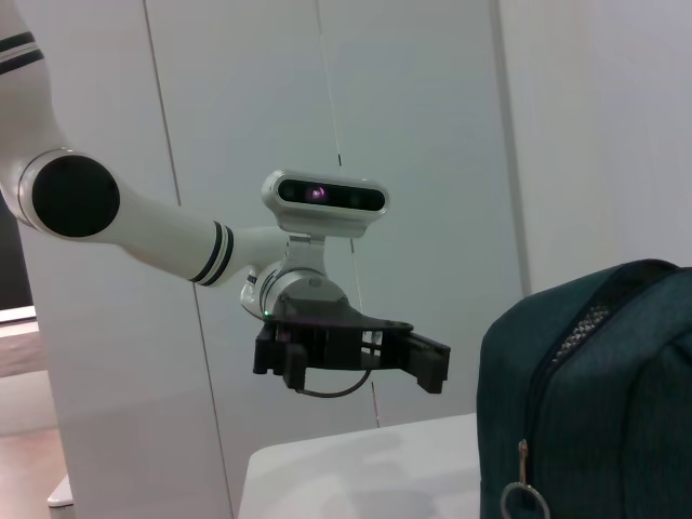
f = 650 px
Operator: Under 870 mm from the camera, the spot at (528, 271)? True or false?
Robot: False.
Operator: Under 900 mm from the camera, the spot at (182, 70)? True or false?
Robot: False.
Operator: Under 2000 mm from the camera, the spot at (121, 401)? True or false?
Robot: True.
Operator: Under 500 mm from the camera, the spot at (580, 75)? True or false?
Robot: False.
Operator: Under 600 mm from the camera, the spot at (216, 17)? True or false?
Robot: False.
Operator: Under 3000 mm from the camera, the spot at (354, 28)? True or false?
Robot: True.
